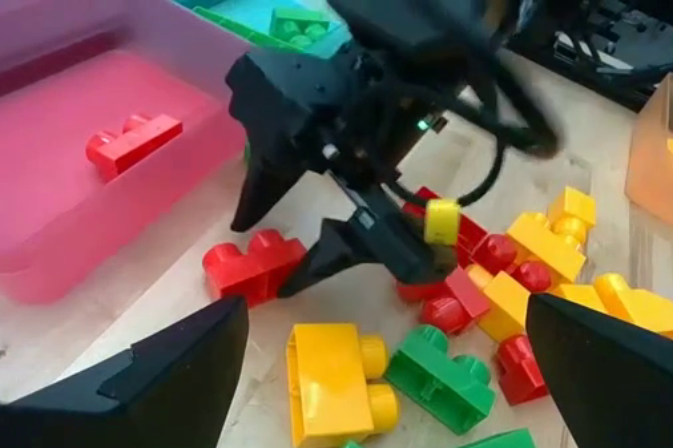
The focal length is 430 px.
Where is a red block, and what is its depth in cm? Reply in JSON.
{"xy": [522, 384], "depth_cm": 28.4}
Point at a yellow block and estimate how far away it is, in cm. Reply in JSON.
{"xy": [345, 410], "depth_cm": 23.4}
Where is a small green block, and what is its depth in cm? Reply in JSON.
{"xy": [444, 384], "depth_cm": 25.7}
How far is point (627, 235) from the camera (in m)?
0.444
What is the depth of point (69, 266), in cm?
24.9
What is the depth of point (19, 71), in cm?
34.5
